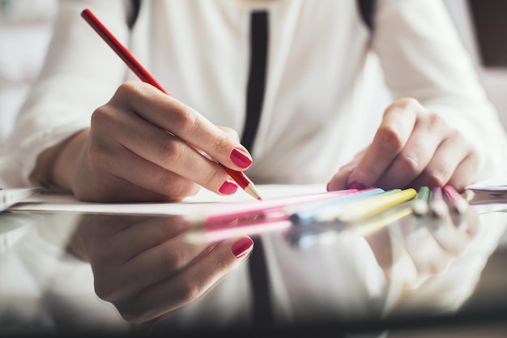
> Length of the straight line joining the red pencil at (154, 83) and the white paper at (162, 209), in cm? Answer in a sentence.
A string stretched from the red pencil at (154, 83) to the white paper at (162, 209) would measure 10.7 cm.
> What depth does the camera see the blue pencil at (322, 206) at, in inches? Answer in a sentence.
From the lens, the blue pencil at (322, 206) is about 17.6 in away.
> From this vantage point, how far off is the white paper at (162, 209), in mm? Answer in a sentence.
The white paper at (162, 209) appears at a camera distance of 512 mm.
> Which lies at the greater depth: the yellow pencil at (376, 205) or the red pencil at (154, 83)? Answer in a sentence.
Between the yellow pencil at (376, 205) and the red pencil at (154, 83), the more distant from the lens is the red pencil.
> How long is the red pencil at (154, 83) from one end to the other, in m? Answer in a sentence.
The longest side of the red pencil at (154, 83) is approximately 0.195 m.
